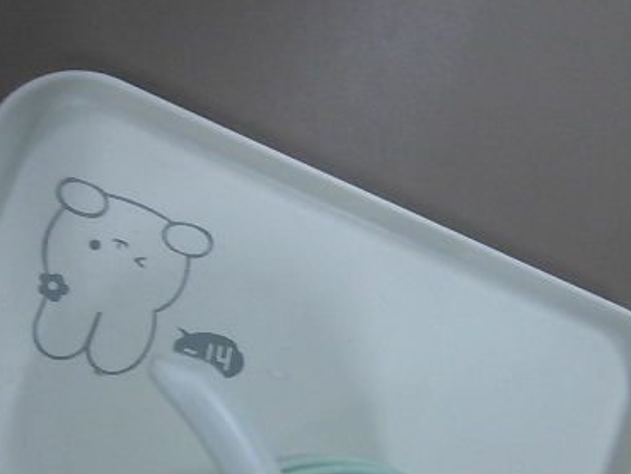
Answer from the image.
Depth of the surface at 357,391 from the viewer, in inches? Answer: About 13 in.
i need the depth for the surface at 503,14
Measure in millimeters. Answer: About 353 mm.
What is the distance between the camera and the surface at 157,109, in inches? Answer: About 11 in.
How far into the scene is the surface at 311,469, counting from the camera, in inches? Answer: About 10 in.
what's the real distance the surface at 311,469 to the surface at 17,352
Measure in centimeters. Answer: About 11 cm.
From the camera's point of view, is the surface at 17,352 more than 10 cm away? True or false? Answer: True.
